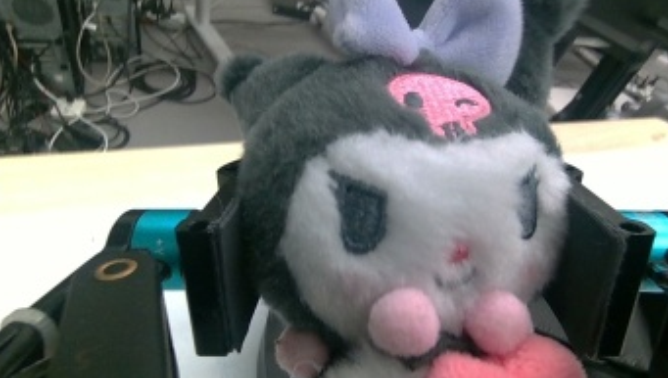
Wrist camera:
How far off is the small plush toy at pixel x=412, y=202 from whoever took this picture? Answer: 2.8in.
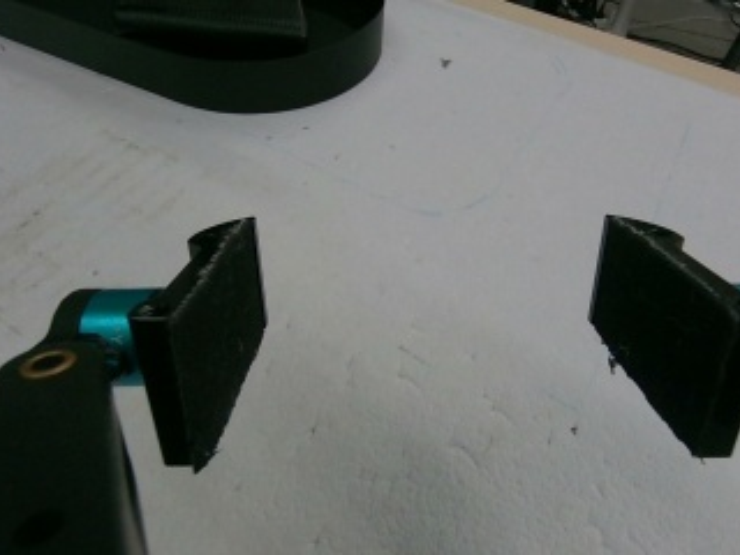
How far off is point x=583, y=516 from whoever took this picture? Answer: 5.7in.
